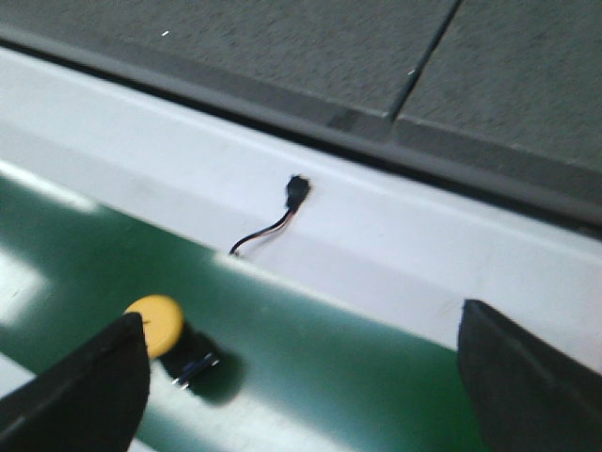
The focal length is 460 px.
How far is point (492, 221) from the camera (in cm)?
43.4
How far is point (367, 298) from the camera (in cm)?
40.3
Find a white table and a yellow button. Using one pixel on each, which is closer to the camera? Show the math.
White table: at (395, 236), depth ≈ 43.5 cm
Yellow button: at (157, 325), depth ≈ 27.1 cm
Depths: 27.1 < 43.5
Closer to the camera: yellow button
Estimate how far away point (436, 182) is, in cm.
46.5
